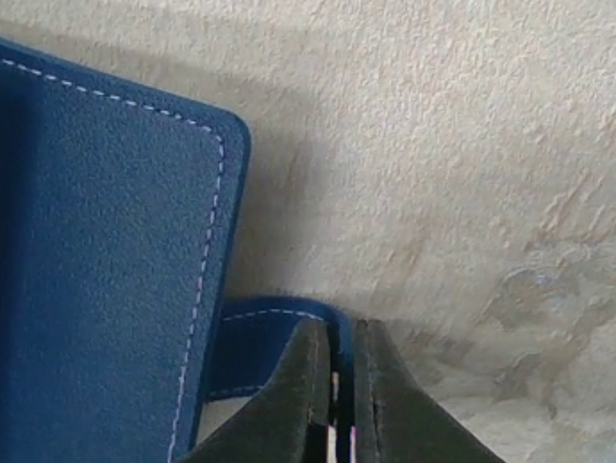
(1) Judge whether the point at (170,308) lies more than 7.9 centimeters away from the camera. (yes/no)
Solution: Yes.
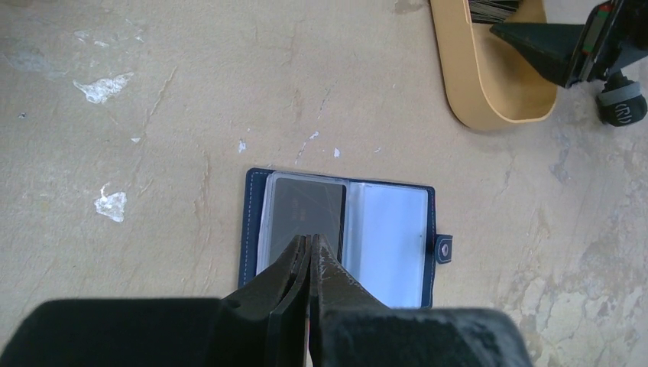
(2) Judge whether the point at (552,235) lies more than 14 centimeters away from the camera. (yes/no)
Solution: Yes.
